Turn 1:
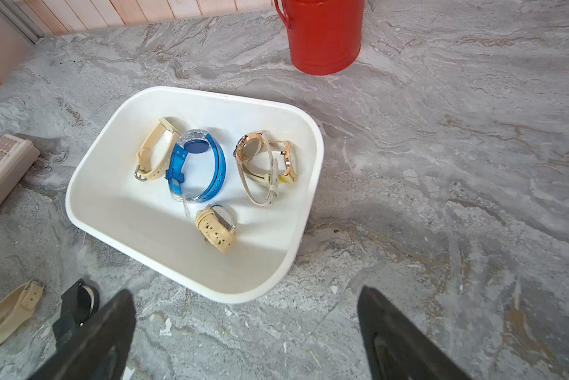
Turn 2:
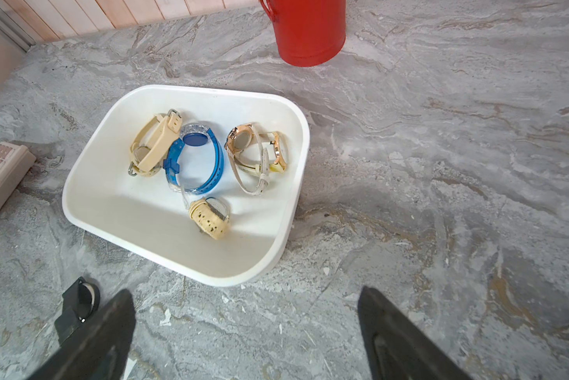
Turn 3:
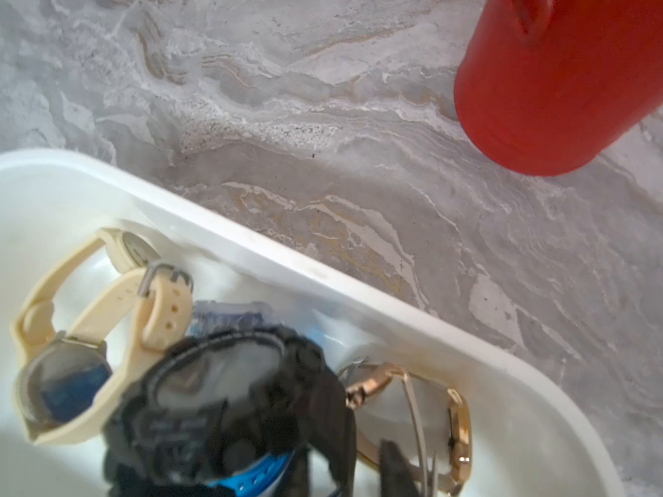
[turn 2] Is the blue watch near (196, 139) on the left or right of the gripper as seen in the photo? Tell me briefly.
With respect to the fingers, the blue watch near (196, 139) is located on the left.
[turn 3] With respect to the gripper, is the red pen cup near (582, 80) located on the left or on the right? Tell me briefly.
Measured against the claw, the red pen cup near (582, 80) lies right.
